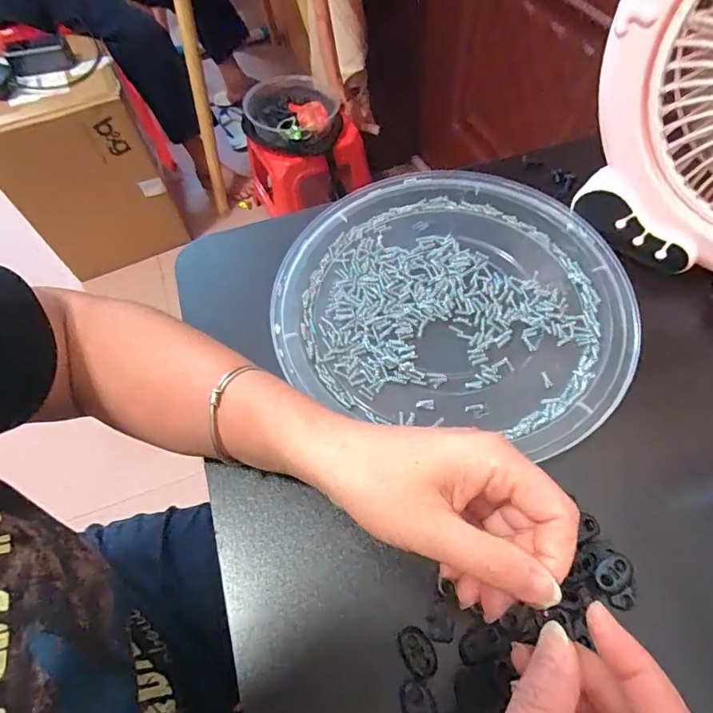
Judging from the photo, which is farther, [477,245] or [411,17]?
[411,17]

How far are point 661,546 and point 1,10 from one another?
2.29 metres

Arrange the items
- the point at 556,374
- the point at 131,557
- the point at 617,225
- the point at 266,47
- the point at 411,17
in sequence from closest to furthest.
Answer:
the point at 556,374
the point at 617,225
the point at 131,557
the point at 411,17
the point at 266,47

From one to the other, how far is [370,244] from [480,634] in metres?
0.26

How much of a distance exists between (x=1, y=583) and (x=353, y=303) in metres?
0.24

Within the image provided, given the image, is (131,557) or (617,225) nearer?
(617,225)

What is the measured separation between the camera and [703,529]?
1.096 ft

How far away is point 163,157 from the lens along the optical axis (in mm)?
1602

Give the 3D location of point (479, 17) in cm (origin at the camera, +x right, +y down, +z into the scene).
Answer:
(30.3, -83.8, 118.6)

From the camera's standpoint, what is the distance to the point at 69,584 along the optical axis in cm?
21.5

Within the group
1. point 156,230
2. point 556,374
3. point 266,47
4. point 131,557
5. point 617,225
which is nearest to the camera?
point 556,374

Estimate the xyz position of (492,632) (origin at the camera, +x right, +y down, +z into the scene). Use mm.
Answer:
(68, 137, 238)

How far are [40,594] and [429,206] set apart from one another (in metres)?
0.35

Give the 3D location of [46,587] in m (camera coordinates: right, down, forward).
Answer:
(-0.134, 0.100, 0.208)

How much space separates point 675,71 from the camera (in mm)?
290

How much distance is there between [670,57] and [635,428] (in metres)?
0.25

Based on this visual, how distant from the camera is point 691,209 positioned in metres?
0.33

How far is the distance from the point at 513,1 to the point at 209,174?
103.0cm

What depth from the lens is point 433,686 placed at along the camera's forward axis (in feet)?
0.78

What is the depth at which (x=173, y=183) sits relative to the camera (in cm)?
163.7

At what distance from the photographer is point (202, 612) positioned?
1.349ft

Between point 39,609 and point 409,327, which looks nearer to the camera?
point 39,609

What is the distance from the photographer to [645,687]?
163 mm
